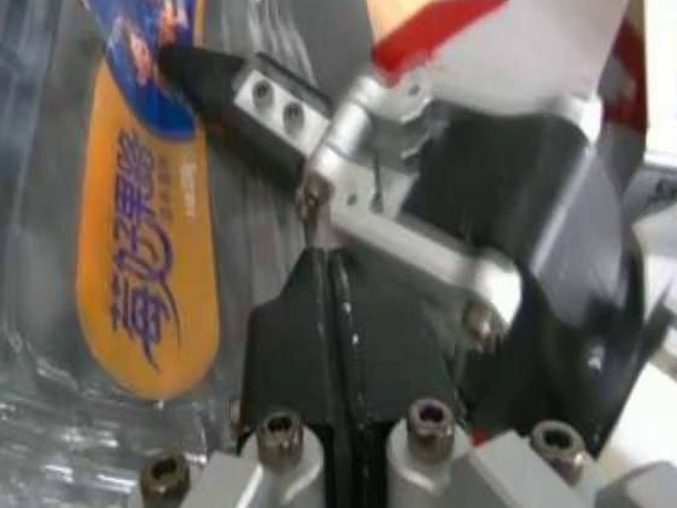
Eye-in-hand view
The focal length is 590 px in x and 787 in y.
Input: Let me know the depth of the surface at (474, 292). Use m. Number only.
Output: 0.105
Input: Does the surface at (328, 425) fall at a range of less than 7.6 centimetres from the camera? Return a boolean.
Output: false
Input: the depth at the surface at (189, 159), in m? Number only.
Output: 0.193
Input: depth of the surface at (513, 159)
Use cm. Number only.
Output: 11.1
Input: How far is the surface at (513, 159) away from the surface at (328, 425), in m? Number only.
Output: 0.049
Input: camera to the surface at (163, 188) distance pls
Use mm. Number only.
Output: 179
